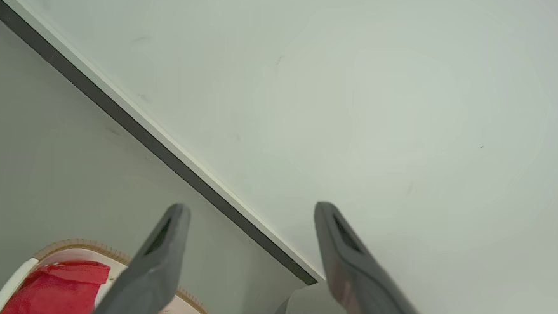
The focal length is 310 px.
Question: The spot at (548, 290) is how far from the camera in centimeters? Leave out the unit.
Answer: 95

Question: So how far away from us is the spot at (342, 136) in this picture in centimeters? Leave out the unit.
Answer: 70

Question: closer to camera: the spot at (445, 242) or the spot at (487, 170)?
Answer: spot at (487, 170)

Question: Range to the spot at (435, 312) in centimeters? Leave out the unit.
Answer: 104

Question: Determine whether the spot at (430, 148) or the spot at (268, 28) is closer to the camera.
Answer: spot at (268, 28)

